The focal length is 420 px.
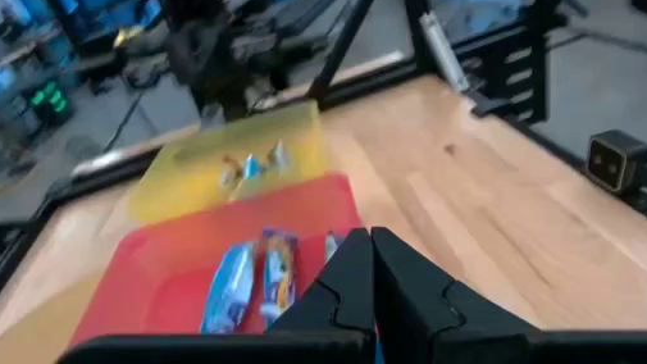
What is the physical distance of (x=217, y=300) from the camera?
0.407m

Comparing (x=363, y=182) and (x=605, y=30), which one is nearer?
(x=363, y=182)

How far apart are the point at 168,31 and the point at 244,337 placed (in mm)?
487

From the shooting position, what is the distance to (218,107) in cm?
71.3

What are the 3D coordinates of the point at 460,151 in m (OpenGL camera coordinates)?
(0.178, 0.039, -0.537)

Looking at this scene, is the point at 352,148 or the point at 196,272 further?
the point at 352,148

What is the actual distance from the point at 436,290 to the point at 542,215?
1.278 feet

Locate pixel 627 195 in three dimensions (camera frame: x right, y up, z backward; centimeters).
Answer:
(28.9, -1.3, -39.0)

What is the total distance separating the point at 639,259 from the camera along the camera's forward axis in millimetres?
337

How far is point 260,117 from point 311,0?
2.256 ft

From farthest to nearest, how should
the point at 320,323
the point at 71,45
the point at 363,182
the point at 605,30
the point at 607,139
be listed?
the point at 605,30
the point at 71,45
the point at 363,182
the point at 607,139
the point at 320,323

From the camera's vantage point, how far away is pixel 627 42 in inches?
92.31

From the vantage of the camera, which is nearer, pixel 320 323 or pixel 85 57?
pixel 320 323

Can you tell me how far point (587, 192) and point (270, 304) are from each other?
1.085 ft

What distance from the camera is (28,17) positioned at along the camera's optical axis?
4418 mm

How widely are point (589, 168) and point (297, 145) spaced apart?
1.224 ft

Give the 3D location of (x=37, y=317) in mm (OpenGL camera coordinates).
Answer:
(-357, -169, -522)

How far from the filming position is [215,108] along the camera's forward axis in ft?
2.343

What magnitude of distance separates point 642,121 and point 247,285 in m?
2.019

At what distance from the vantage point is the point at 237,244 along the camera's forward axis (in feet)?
1.572

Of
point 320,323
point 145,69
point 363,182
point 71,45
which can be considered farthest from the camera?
point 71,45

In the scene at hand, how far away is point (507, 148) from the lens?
0.514 m

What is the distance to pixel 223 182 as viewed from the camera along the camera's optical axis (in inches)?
23.40
